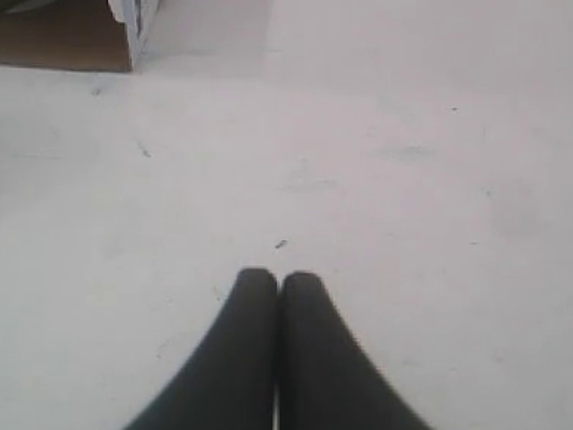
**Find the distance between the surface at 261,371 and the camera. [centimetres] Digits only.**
8.9

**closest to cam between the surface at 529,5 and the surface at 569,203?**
surface at 569,203

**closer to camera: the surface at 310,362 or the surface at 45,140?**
surface at 310,362

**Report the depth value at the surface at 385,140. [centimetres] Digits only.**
42.1

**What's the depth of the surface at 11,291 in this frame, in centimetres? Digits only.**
32.4

